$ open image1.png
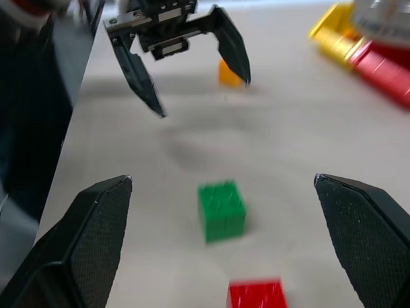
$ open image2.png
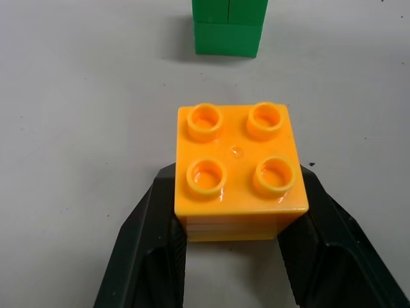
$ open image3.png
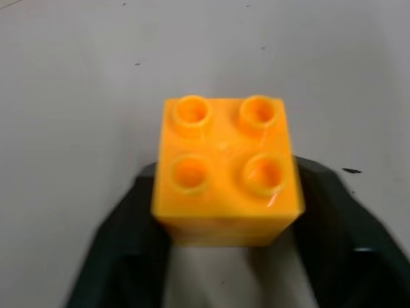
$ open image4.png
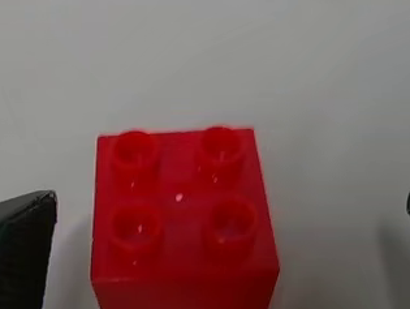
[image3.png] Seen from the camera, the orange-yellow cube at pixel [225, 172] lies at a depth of 67 mm.
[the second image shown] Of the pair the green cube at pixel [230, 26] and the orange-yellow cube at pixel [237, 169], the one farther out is the green cube.
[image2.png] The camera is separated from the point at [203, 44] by 122 mm.
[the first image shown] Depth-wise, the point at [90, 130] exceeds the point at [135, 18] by 78 mm.
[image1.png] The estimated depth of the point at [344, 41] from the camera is 422 mm.
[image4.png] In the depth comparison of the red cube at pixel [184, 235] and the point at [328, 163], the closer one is the red cube at pixel [184, 235].
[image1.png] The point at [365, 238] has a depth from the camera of 74 mm.
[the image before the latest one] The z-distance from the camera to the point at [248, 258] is 89 mm.
